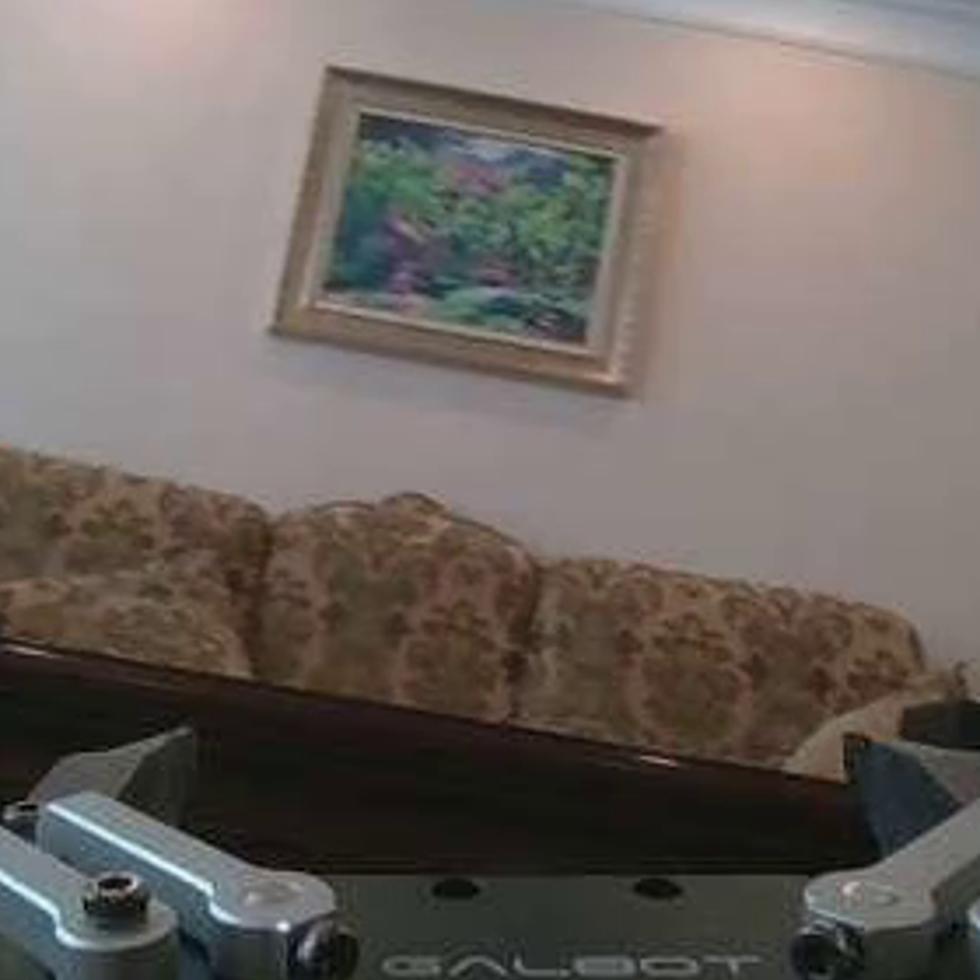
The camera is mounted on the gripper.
How far away from the viewer does the framed painting sit in feet? Tell me briefly.
Roughly 10.5 feet.
Give me the width of the framed painting, please. In feet, please. Tell me briefly.
Best guess: 2.6 feet.
